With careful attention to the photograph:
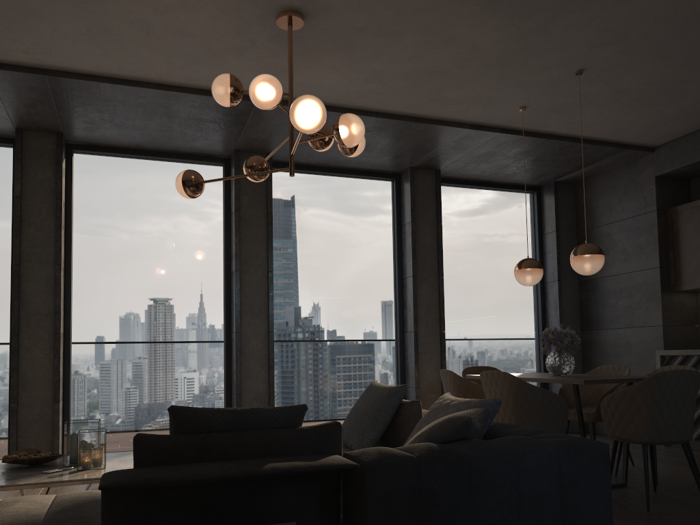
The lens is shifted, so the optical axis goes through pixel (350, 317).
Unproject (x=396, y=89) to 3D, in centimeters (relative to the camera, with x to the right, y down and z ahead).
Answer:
(37, -181, 478)

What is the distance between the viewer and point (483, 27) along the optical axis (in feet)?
12.8

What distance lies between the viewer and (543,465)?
7.80ft

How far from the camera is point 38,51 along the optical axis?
410cm

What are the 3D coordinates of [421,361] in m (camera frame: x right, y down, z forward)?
(0.77, 0.48, 6.53)

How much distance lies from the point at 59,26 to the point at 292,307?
3.33 metres

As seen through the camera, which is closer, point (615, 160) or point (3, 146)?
point (3, 146)

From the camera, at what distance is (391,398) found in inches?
142

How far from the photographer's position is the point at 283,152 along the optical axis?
19.9ft

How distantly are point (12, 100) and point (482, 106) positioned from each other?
12.5ft

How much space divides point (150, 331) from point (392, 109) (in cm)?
307

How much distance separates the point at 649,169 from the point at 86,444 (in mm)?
5916

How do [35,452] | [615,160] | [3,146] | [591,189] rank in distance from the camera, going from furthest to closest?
[591,189]
[615,160]
[3,146]
[35,452]

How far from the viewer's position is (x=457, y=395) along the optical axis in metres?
4.59

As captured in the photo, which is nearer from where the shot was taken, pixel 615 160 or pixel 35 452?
pixel 35 452

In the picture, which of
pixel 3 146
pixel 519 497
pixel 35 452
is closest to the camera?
pixel 519 497

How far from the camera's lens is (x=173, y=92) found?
466cm

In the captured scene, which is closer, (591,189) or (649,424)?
(649,424)

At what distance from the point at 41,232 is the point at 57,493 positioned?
2.33 m

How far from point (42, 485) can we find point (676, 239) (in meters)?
6.04

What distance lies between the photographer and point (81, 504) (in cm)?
238

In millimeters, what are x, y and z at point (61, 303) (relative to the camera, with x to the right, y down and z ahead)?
(-2553, -130, 5337)

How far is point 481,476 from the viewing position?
228 cm
